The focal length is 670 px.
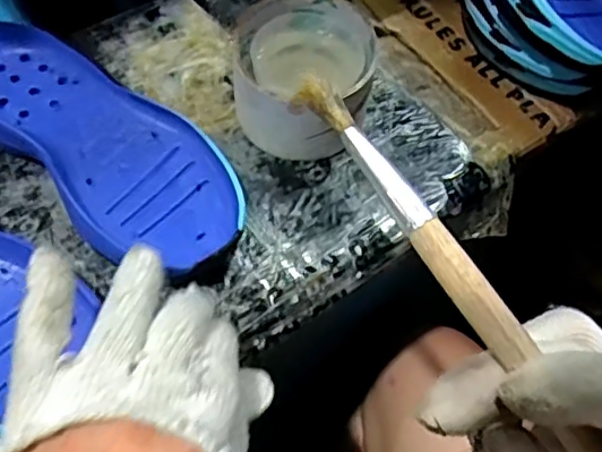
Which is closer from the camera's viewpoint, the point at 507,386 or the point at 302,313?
the point at 507,386

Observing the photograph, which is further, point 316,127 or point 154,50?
point 154,50

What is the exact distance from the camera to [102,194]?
356 millimetres

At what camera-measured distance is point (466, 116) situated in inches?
17.00

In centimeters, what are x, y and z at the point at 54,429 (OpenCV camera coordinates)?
(-8.7, 7.2, 23.3)

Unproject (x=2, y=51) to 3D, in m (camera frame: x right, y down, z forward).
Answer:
(-0.175, -0.102, 0.388)

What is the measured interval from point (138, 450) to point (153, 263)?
8.3cm

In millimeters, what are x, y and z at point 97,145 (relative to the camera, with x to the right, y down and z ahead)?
(-114, -45, 370)

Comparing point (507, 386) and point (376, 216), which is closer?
point (507, 386)

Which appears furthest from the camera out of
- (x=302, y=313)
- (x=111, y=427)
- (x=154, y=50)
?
(x=154, y=50)

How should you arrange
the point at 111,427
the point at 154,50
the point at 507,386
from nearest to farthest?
1. the point at 507,386
2. the point at 111,427
3. the point at 154,50

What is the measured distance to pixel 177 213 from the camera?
1.159 feet

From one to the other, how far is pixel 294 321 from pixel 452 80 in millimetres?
199

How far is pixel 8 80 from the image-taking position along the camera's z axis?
38.5 cm

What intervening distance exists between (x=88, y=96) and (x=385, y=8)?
213 millimetres

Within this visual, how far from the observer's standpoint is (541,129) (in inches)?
16.89

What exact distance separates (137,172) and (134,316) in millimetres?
124

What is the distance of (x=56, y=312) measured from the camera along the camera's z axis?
0.255m

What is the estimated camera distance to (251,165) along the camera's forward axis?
1.278 ft

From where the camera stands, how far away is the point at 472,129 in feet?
1.398

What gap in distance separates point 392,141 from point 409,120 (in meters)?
0.018

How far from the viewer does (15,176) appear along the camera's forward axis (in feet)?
1.236

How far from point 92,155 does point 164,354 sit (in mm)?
155
